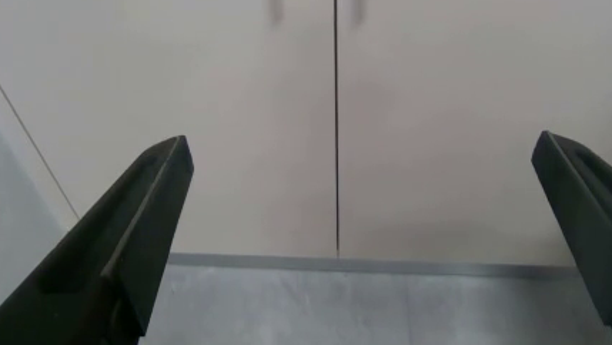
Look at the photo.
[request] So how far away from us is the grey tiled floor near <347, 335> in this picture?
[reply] ~28.9 inches
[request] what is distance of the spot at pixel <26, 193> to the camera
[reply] ~24.6 inches
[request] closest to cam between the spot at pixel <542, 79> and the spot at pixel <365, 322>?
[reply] the spot at pixel <542, 79>
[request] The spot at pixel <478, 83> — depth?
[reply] ~18.7 inches
